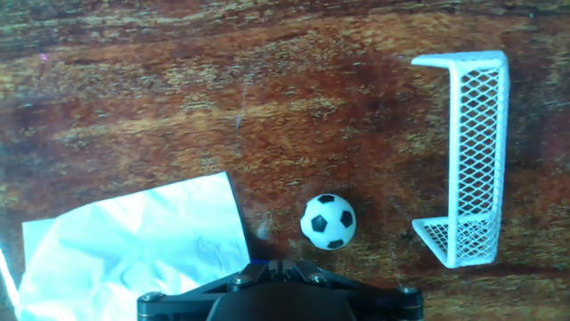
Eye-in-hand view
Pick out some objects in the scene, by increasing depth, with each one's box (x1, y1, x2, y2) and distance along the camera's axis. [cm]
- black and white ball: [300, 194, 356, 251]; 24.7 cm
- white paper sheet: [18, 173, 249, 321]; 25.7 cm
- white paper sheet: [22, 218, 56, 269]; 27.3 cm

